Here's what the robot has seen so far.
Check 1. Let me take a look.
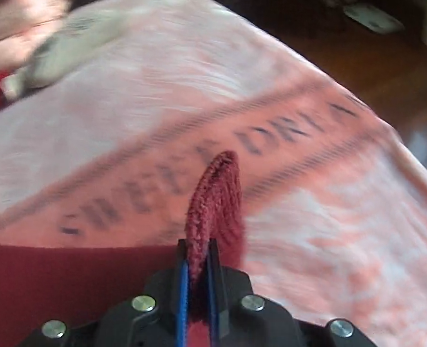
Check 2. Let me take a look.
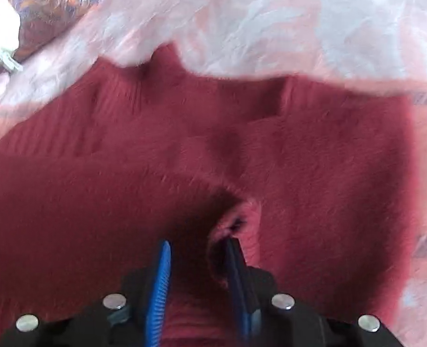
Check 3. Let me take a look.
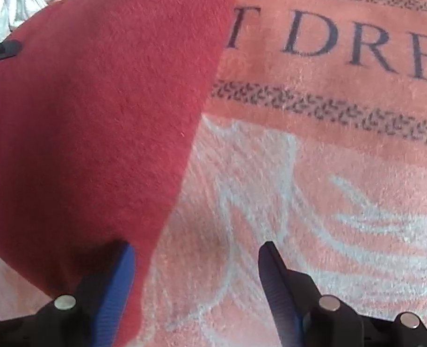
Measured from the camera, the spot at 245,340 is 125 millimeters away.
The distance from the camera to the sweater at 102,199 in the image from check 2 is 195 millimeters.
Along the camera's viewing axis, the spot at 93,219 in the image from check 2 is 189 millimeters out.
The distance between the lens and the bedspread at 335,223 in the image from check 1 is 240 millimeters.
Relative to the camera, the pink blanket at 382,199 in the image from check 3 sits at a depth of 116 millimeters.
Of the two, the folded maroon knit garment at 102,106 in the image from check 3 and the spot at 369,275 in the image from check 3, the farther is the folded maroon knit garment at 102,106 in the image from check 3.
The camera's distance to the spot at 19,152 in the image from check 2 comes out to 291 millimeters.
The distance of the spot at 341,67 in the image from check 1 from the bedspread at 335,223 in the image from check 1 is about 1332 millimeters.
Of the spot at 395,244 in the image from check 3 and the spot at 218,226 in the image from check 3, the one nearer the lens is the spot at 395,244 in the image from check 3.
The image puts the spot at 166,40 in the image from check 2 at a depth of 306 millimeters.
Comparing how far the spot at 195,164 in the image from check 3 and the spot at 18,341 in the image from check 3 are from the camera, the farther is the spot at 195,164 in the image from check 3.
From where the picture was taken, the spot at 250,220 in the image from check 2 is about 147 millimeters away.
